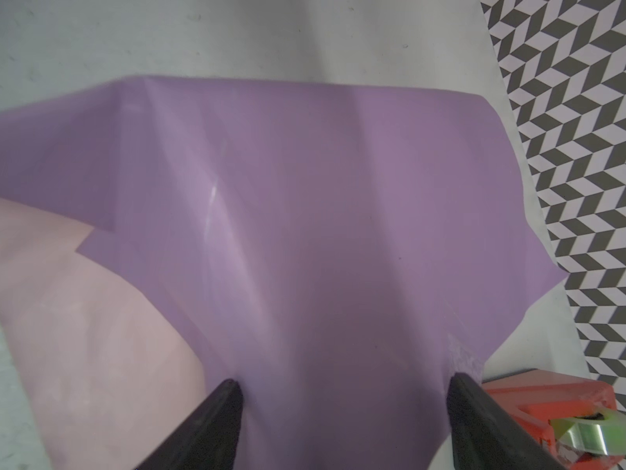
Relative to the point at <342, 299>, how far back does the narrow red plastic tape dispenser @ <522, 398> sit?
Answer:
10.8 cm
If I'm looking through this camera, how far away is the point at <403, 276>?
Answer:
10.3 cm
Tell me which of the point at <70, 265> and the point at <537, 322> sits nearer to the lens.
Answer:
The point at <70, 265>
the depth at the point at <33, 72>?
Answer:
13.0 cm
